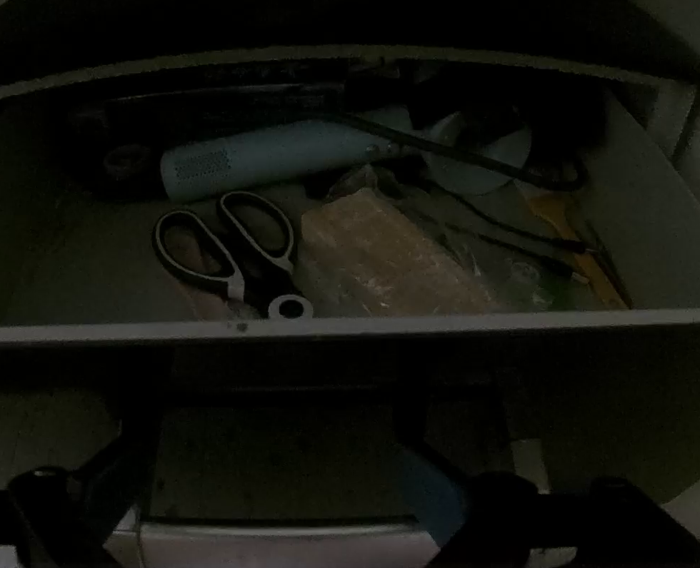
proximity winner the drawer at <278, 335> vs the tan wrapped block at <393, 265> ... drawer
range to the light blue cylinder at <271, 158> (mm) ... 327
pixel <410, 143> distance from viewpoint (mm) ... 324
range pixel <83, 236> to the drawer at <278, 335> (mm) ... 262
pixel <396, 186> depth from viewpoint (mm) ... 326
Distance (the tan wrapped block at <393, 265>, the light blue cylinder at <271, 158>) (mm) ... 113
